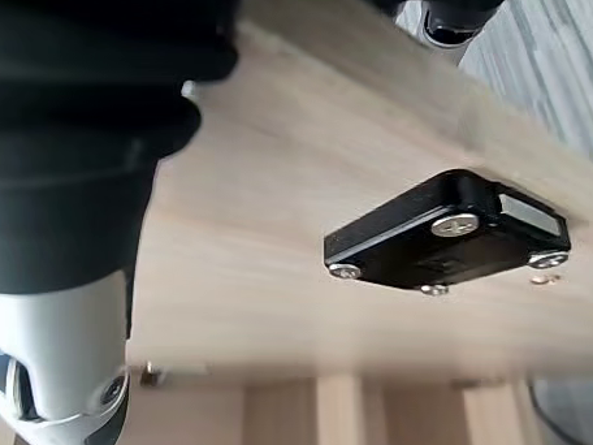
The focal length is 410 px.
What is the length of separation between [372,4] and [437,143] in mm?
31

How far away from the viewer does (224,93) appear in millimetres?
67

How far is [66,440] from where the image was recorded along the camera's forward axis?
9.1 centimetres

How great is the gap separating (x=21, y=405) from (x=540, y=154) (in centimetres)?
12.5

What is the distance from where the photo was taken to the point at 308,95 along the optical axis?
0.232ft

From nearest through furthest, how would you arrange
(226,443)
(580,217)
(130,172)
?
(130,172) < (580,217) < (226,443)

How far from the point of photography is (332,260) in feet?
0.362

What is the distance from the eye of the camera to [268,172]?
8.4 centimetres

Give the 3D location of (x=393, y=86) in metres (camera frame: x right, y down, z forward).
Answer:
(0.018, -0.025, 0.077)

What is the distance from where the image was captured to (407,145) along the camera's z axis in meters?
0.085

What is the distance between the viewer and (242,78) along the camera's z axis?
0.217 ft

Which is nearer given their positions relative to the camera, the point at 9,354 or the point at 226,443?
the point at 9,354

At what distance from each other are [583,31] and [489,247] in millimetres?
1031

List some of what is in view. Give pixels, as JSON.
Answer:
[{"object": "latch", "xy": [448, 245]}]

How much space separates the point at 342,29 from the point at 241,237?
0.195 ft

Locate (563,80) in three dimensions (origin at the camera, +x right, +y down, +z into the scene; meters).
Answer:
(0.559, -0.299, 0.887)

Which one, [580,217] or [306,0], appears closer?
[306,0]

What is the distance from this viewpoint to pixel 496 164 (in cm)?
9.2
